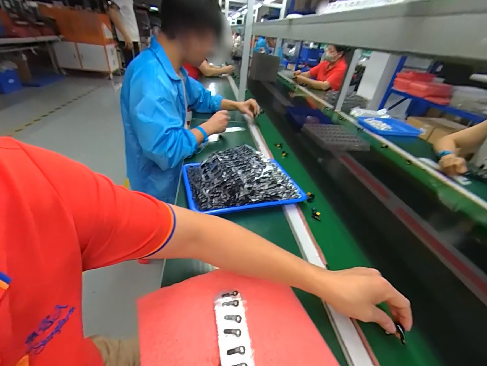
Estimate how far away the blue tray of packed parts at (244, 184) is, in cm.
66.5
